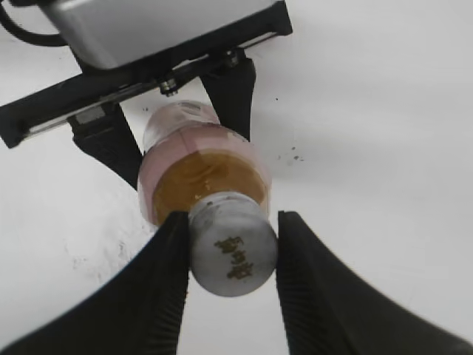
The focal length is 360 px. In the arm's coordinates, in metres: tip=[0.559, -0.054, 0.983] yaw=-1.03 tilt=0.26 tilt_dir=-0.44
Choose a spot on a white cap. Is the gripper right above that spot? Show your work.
White cap: pixel (234, 245)
Where the gripper would land: (235, 239)
Gap right in the image ≈ -0.002 m
Gap up in the image ≈ 0.002 m
Image right, in the arm's axes = (cos(yaw), sin(yaw)) = (cos(-1.03), sin(-1.03)) = (0.515, -0.857)
Image up, in the arm's axes = (-sin(yaw), cos(yaw)) = (0.857, 0.515)
Move = gap right × image right + gap up × image up = -0.002 × (0.515, -0.857) + 0.002 × (0.857, 0.515) = (0.001, 0.003) m
Goal = tip + move = (0.559, -0.054) + (0.001, 0.003) = (0.560, -0.051) m
Length of the move = √(0.001² + 0.003²) = 0.003 m
Lined up (within 0.02 m)? 0.003 < 0.02, so yes
